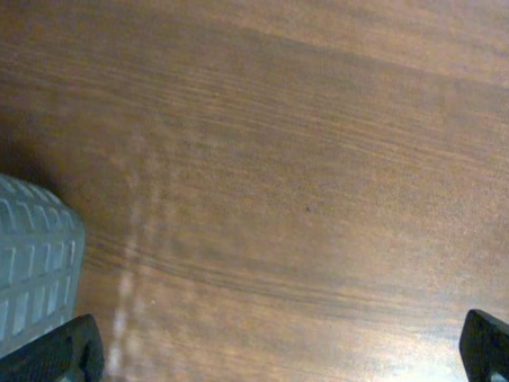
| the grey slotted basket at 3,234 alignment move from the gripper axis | 17.4 cm left, 4.4 cm down. |
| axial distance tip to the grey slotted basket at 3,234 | 12.2 cm. |
